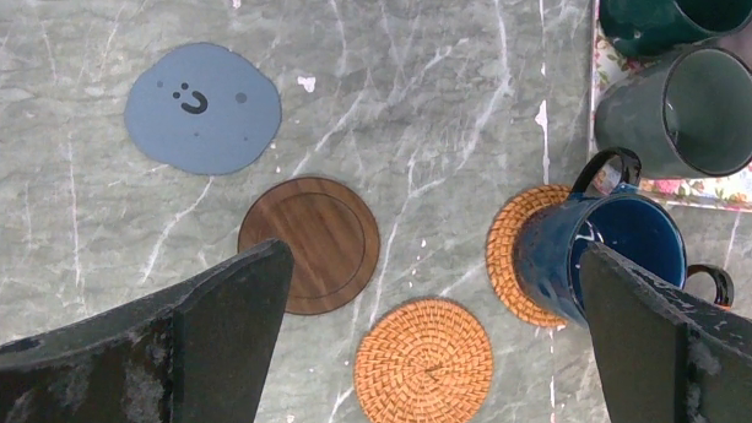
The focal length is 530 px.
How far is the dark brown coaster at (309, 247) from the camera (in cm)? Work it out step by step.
Real size ≈ 9.1 cm
Opposite edges: (270, 187), (356, 296)
Size in pixels = √((356 - 270)² + (296 - 187)²) = 139 px
Depth = focal length × real size / size in pixels = 530 × 9.1 / 139 = 34.7 cm
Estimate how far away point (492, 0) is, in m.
0.407
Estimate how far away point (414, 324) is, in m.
0.368
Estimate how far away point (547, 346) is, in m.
0.406
